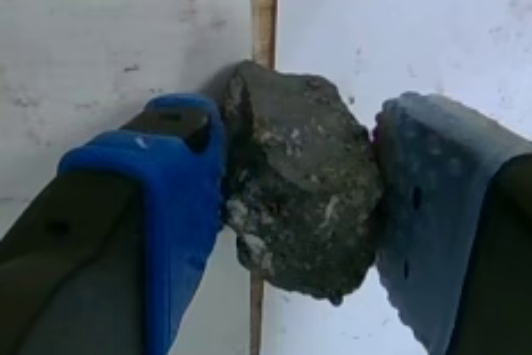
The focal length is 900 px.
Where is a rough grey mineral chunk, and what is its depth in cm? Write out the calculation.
Position in the image: (301, 180)
Opposite edges: (298, 76), (307, 294)
Size in pixels = √((307 − 298)² + (294 − 76)²) = 218 px
Real size ≈ 3.4 cm
Depth = focal length × real size / size in pixels = 900 × 3.4 / 218 = 14.0 cm
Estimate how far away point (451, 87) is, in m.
0.140
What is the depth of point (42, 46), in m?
0.113
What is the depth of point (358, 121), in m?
0.140
